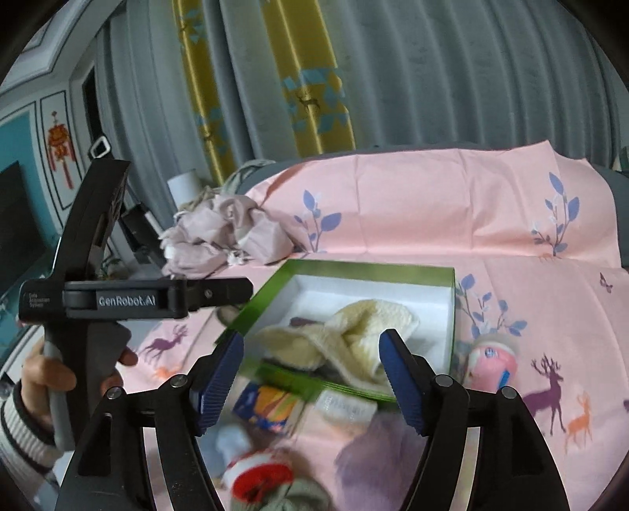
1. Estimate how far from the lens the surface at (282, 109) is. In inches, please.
Approximately 33.3 in.
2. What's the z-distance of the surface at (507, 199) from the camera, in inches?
About 14.6 in.
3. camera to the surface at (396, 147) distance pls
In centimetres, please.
The camera is 54.2 cm from the surface at (396, 147).
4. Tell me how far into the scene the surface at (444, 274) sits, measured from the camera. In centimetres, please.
Somewhere near 29.9 cm.
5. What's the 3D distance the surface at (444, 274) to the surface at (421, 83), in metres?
I get 0.784 m.
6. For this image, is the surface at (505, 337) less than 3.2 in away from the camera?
nope
